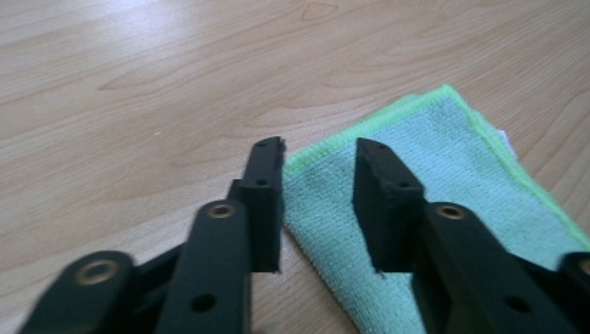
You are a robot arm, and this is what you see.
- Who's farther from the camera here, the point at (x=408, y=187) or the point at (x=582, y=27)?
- the point at (x=582, y=27)
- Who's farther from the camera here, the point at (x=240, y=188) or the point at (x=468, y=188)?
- the point at (x=468, y=188)
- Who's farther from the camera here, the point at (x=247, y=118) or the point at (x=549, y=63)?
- the point at (x=549, y=63)
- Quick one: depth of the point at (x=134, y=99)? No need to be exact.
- about 15 centimetres
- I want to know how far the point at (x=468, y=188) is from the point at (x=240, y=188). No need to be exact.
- about 12 centimetres
